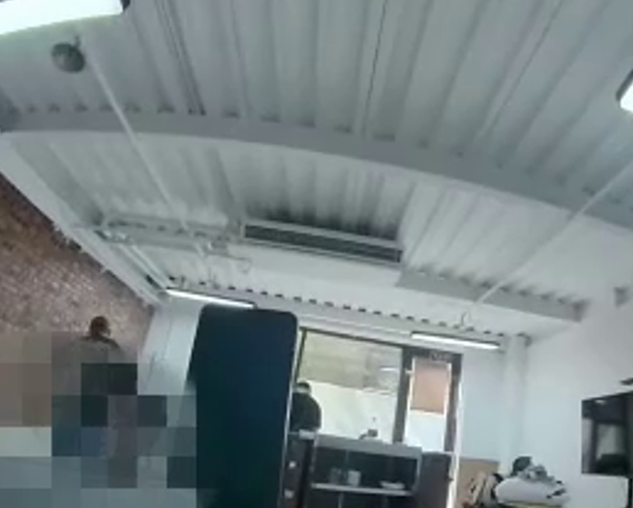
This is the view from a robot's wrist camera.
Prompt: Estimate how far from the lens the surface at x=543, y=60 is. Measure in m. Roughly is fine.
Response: About 1.7 metres from the camera.

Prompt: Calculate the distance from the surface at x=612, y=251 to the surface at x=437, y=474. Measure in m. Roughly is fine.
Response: About 2.5 metres.

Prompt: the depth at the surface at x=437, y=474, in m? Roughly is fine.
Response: It's roughly 2.1 metres from the lens.

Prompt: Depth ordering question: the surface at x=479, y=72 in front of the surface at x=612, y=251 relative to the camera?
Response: yes

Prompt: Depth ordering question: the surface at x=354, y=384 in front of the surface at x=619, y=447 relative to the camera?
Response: no

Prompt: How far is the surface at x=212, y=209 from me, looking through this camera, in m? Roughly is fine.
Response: Close to 3.7 metres.

